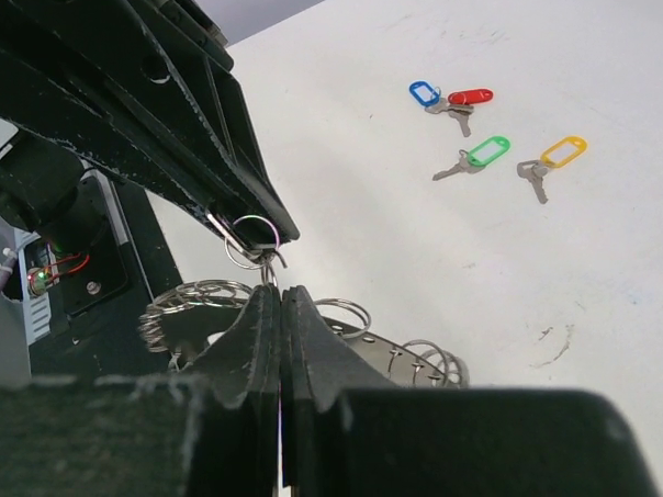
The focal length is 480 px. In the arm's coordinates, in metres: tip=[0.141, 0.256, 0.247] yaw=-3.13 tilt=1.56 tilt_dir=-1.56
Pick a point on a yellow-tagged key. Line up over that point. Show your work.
Yellow-tagged key: at (568, 148)
Where the gripper would land: (371, 472)
Gap right in the image ≈ 0.224 m
Gap up in the image ≈ 0.276 m
Image right, in the arm's axes = (cos(yaw), sin(yaw)) = (cos(-3.13), sin(-3.13)) = (-1.000, -0.012)
Image up, in the arm's axes = (-sin(yaw), cos(yaw)) = (0.012, -1.000)
Move = gap right × image right + gap up × image up = 0.224 × (-1.000, -0.012) + 0.276 × (0.012, -1.000) = (-0.221, -0.279) m
New position = tip + move = (0.141, 0.256) + (-0.221, -0.279) = (-0.080, -0.023) m
Length of the move = √((-0.221)² + (-0.279)²) = 0.356 m
Lined up before moving (within 0.02 m)? 0.356 ≥ 0.02, so no
